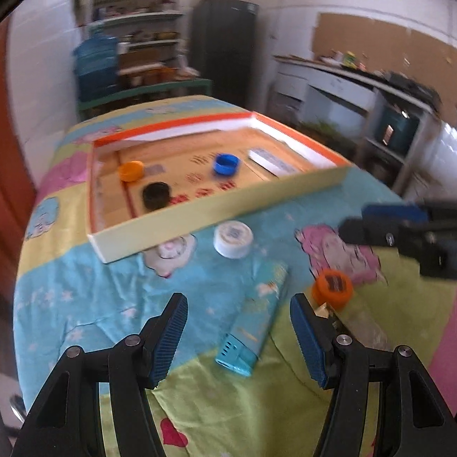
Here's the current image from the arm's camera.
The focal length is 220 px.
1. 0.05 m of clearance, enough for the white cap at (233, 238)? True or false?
True
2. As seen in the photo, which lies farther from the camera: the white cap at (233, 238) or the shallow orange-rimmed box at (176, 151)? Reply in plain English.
That would be the shallow orange-rimmed box.
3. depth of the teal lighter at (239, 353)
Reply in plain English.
I'd estimate 0.110 m.
